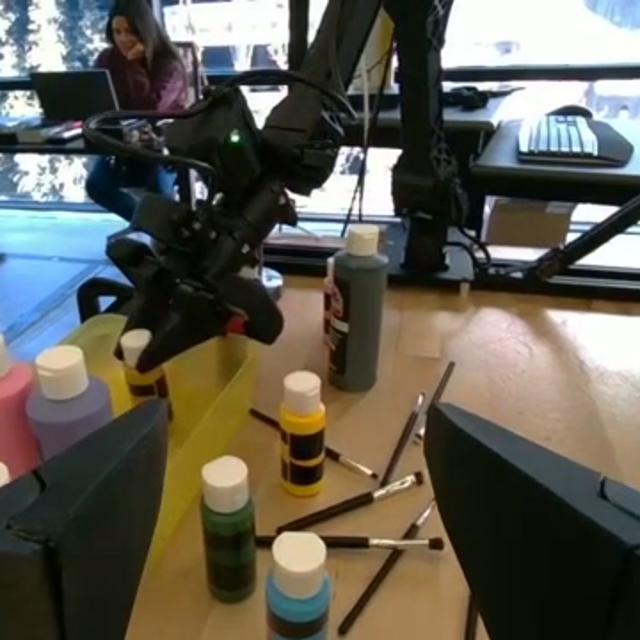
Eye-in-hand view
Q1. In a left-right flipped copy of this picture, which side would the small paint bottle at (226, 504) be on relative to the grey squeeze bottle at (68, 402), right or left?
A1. left

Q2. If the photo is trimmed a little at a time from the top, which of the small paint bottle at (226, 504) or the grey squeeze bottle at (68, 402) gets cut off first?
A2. the grey squeeze bottle

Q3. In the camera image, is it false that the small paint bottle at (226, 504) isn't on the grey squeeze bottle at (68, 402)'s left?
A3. no

